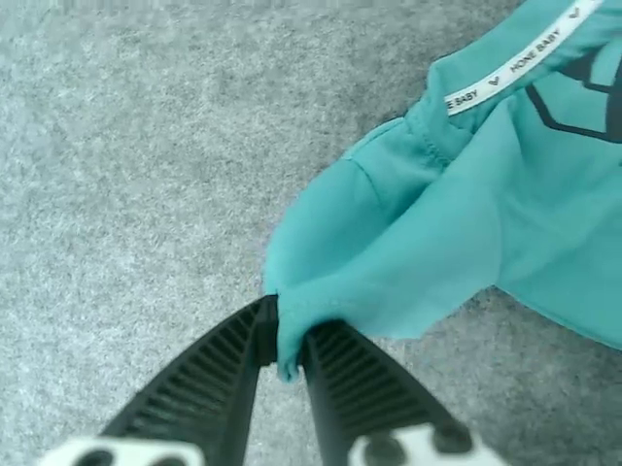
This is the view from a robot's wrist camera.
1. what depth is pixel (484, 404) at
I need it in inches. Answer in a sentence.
Along the camera's viewing axis, pixel (484, 404) is 9.4 inches out.
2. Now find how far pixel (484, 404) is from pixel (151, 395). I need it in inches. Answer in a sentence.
The 3D distance between pixel (151, 395) and pixel (484, 404) comes to 8.1 inches.
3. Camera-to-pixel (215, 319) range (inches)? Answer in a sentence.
Measured from the camera, pixel (215, 319) is 9.9 inches away.
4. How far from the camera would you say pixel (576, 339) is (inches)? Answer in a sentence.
Along the camera's viewing axis, pixel (576, 339) is 9.1 inches out.
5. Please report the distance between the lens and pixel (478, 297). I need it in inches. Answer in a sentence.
The estimated depth of pixel (478, 297) from the camera is 9.2 inches.
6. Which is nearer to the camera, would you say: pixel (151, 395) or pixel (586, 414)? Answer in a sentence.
When pixel (151, 395) and pixel (586, 414) are compared by distance to the camera, the closer is pixel (151, 395).
